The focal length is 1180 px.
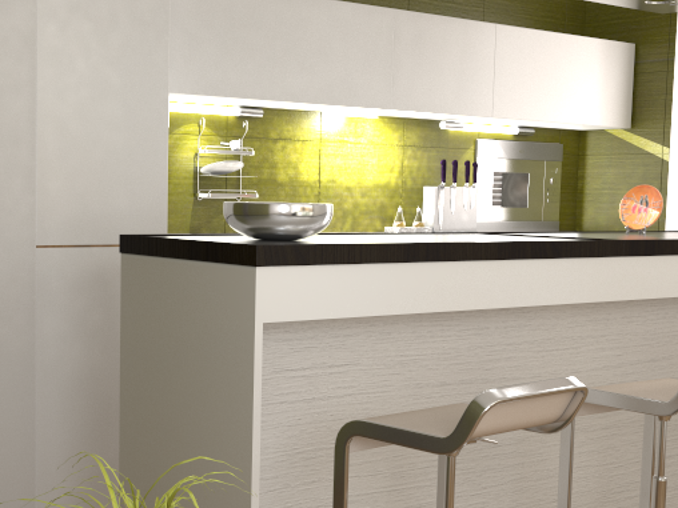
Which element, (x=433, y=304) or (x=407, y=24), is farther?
(x=407, y=24)

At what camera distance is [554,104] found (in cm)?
594

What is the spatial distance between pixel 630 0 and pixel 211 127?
1721mm

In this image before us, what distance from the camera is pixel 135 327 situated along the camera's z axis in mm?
3359

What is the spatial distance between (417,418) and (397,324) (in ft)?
2.49

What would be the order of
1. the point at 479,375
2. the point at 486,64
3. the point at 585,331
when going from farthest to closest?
the point at 486,64, the point at 585,331, the point at 479,375

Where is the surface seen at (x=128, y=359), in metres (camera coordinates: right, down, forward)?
(-0.61, 0.31, 3.39)

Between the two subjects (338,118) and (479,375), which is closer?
(479,375)

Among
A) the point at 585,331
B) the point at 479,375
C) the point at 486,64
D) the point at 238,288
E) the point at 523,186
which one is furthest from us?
the point at 523,186

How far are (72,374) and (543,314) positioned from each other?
163cm

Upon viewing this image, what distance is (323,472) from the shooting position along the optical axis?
338 centimetres

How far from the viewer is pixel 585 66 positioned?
6069 millimetres

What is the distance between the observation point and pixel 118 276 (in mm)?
4206

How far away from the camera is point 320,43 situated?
195 inches

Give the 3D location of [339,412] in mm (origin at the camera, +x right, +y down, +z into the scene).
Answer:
(2, 458, 3408)

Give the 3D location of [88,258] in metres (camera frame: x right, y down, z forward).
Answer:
(-0.88, 0.01, 4.13)

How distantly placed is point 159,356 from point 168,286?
0.68 ft

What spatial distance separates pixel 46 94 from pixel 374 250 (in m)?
1.46

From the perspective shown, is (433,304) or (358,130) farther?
(358,130)

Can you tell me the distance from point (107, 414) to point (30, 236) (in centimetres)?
72

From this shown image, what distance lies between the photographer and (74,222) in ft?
13.4

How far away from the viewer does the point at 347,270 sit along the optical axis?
10.2 feet

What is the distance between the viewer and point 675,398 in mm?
3117
